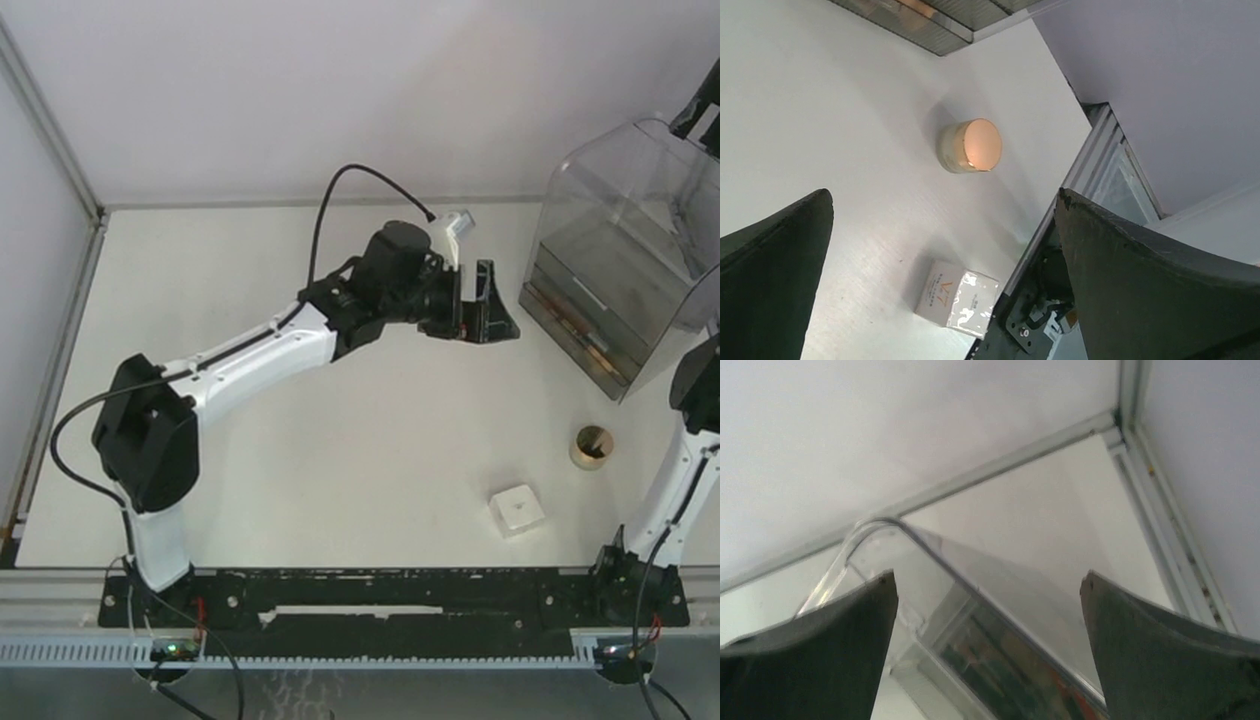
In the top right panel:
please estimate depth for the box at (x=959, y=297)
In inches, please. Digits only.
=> 14.0
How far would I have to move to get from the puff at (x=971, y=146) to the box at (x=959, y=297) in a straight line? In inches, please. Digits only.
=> 5.8
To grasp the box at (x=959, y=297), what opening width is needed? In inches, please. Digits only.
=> 2.8
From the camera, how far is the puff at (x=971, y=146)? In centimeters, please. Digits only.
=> 38.4
